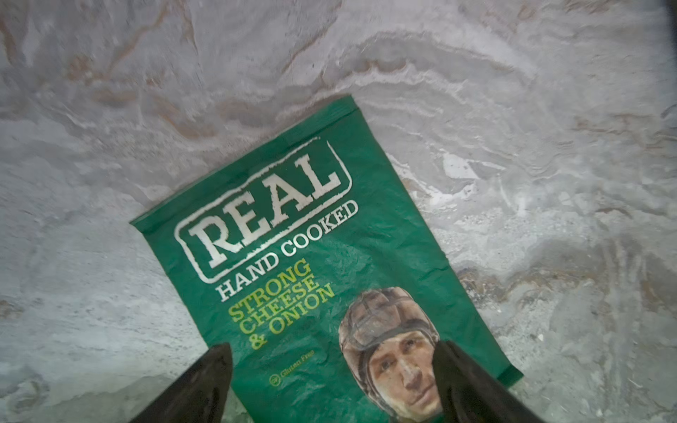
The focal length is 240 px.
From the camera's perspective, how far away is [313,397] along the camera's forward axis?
0.177m

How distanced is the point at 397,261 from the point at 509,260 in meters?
0.103

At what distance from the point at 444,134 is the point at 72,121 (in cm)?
29.0

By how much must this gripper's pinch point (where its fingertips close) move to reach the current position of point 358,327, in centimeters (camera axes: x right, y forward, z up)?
(2.0, 9.1, -3.1)

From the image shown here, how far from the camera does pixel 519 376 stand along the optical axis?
202 millimetres

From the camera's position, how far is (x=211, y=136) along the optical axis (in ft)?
0.604

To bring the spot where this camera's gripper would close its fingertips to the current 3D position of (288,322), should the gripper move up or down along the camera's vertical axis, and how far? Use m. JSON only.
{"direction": "down", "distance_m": 0.026}

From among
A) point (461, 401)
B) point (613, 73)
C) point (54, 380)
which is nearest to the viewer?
point (461, 401)

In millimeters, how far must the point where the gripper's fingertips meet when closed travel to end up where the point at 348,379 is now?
107

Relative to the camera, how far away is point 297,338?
7.13 inches

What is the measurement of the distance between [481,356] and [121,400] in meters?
0.275

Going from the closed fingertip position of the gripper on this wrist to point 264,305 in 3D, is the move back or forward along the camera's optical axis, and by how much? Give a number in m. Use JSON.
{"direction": "forward", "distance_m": 0.084}

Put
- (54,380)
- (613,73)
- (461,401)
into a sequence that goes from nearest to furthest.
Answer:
(461,401) < (54,380) < (613,73)

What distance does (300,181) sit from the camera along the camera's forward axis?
185mm

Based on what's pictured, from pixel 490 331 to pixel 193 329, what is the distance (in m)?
0.241

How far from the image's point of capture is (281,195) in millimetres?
184

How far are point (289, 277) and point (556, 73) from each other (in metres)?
0.291

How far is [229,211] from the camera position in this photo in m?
0.180

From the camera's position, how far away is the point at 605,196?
8.56 inches

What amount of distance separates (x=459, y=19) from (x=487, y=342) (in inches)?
10.23

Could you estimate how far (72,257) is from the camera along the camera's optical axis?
17.2 centimetres

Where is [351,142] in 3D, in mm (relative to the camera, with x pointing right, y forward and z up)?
(15, 189, 54)

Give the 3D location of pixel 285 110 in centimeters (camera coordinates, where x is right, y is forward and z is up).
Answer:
(-3.8, 19.0, 7.9)

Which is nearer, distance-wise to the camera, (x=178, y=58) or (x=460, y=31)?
(x=178, y=58)

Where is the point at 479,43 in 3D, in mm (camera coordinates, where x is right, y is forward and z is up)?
(129, 208, 142)

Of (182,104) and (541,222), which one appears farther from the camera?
(541,222)

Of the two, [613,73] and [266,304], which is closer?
[266,304]
